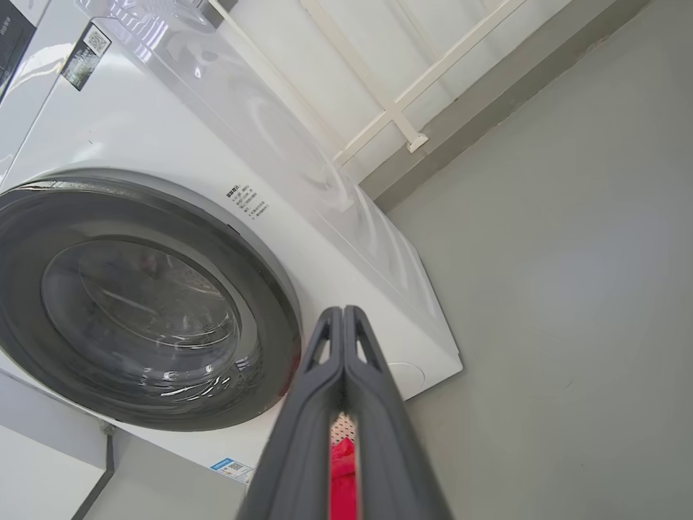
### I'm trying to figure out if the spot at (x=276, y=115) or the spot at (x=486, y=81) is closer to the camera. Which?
the spot at (x=276, y=115)

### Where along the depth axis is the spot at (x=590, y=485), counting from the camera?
412 millimetres

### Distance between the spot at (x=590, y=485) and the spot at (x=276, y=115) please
679 millimetres

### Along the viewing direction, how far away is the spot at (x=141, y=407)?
574 millimetres

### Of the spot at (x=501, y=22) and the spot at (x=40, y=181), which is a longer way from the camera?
the spot at (x=501, y=22)

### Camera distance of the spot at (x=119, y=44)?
334 millimetres

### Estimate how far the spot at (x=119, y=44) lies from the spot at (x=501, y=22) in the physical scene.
1139 millimetres

